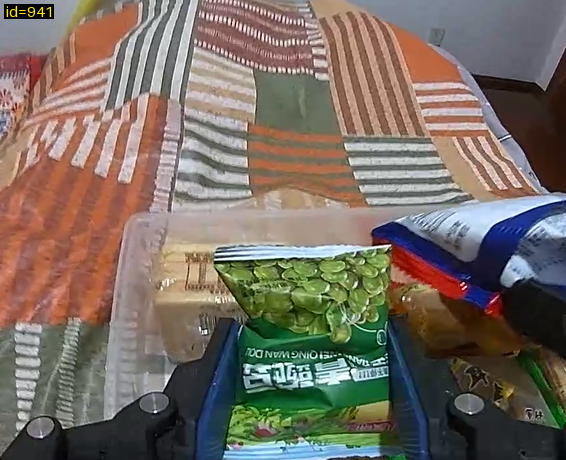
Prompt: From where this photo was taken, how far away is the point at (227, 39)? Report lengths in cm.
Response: 47.9 centimeters.

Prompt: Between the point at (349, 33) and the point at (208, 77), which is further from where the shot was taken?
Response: The point at (349, 33).

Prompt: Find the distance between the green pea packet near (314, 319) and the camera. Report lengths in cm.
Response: 10.3 centimeters.

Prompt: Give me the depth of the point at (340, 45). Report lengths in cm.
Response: 54.2 centimeters.

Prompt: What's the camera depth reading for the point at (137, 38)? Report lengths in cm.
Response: 44.0 centimeters.

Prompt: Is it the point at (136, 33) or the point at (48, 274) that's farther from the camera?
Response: The point at (136, 33).

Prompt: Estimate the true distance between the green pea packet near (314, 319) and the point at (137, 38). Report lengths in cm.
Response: 47.1 centimeters.

